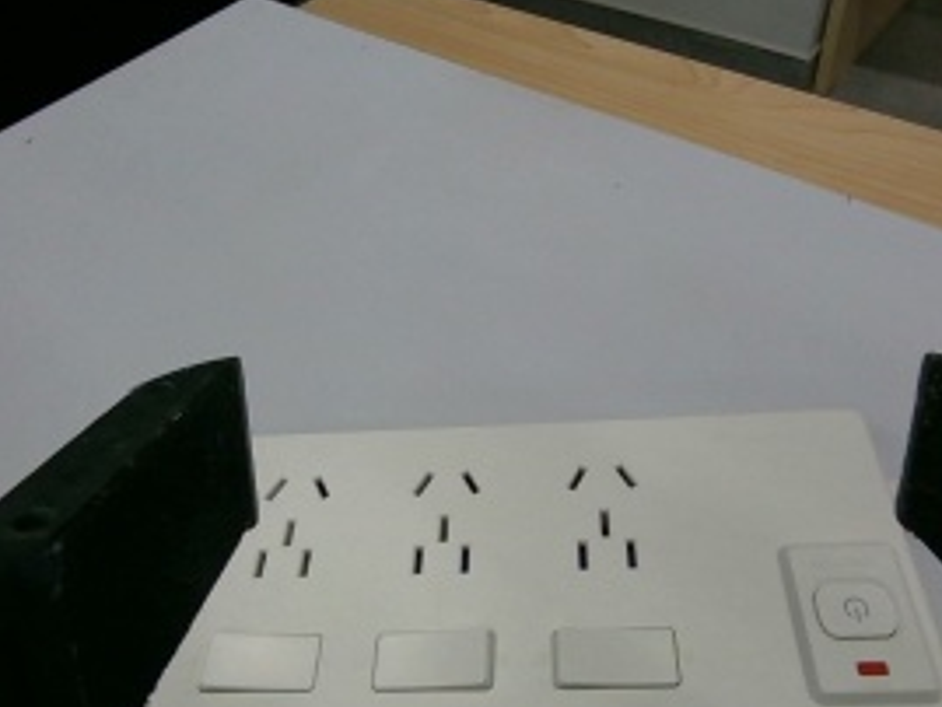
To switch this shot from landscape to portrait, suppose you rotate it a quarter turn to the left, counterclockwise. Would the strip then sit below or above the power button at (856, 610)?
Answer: below
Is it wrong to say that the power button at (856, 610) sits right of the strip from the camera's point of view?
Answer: no
